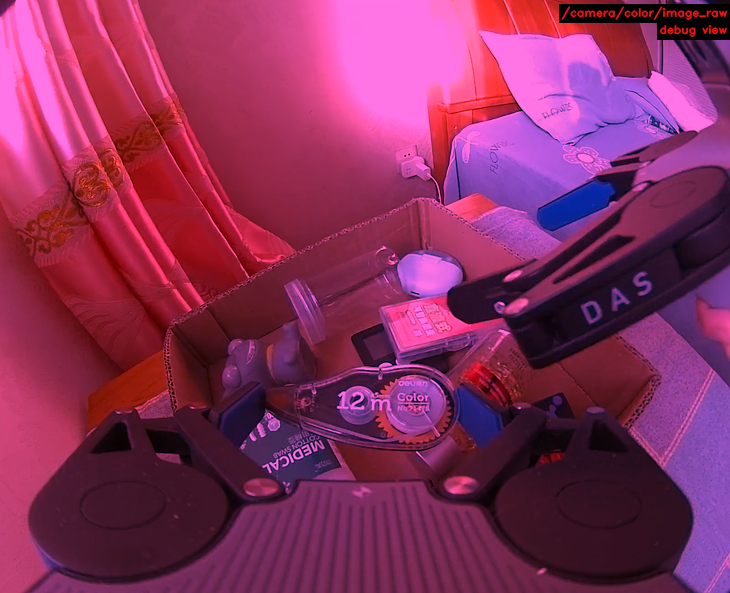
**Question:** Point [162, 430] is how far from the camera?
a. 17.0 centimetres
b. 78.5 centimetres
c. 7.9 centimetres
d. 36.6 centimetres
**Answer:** c.

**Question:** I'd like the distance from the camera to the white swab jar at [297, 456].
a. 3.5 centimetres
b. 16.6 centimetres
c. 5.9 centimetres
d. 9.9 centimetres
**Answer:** b.

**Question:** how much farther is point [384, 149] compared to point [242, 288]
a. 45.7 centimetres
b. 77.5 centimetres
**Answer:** b.

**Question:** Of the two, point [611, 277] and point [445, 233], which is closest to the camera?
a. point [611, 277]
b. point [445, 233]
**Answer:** a.

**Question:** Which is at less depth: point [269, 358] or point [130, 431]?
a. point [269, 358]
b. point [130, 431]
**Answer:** b.

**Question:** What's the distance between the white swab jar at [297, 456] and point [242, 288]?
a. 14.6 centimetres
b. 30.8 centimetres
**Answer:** a.

